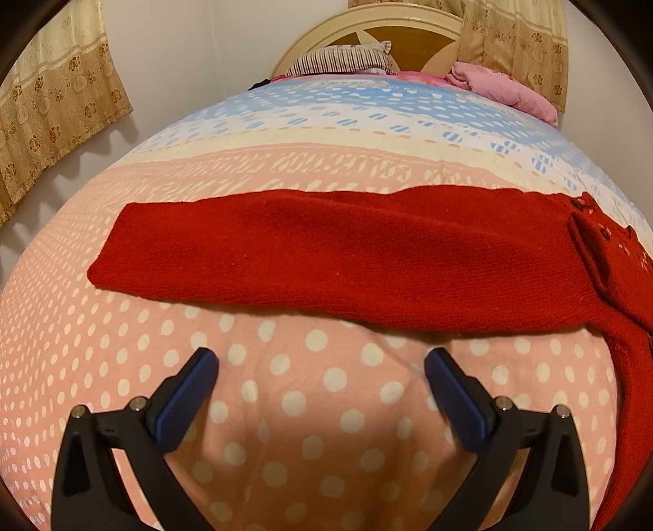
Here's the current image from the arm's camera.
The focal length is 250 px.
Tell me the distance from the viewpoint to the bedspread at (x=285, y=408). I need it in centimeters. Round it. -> 9 cm
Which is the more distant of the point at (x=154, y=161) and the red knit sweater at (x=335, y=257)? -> The point at (x=154, y=161)
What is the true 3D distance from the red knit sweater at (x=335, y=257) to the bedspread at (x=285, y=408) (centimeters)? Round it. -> 8 cm
